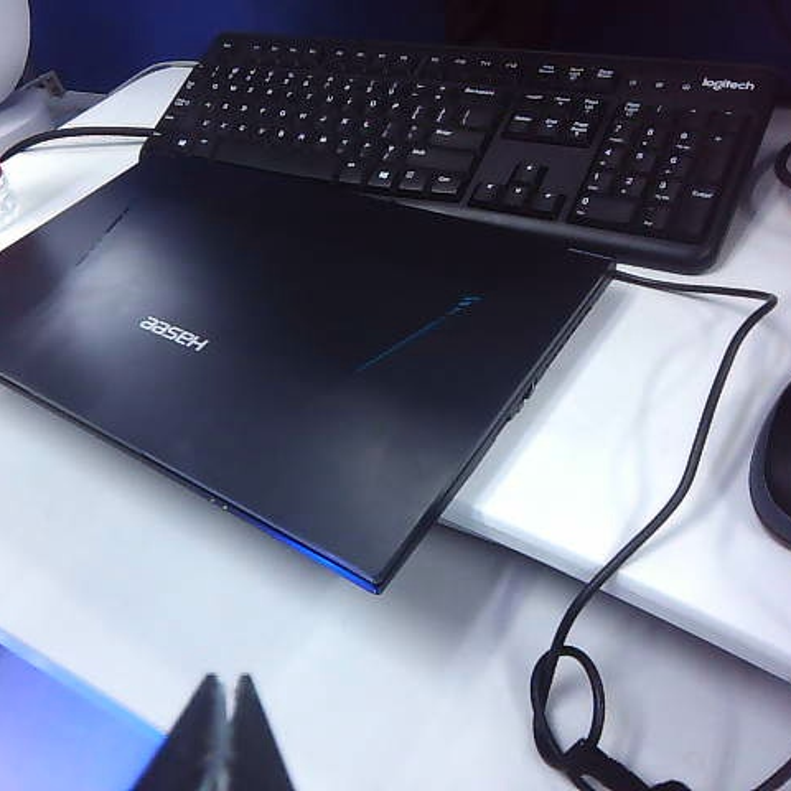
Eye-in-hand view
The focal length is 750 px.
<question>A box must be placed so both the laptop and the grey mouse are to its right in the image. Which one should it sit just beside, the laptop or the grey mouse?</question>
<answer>The laptop</answer>
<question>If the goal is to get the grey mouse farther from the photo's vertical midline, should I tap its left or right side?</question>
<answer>Left</answer>
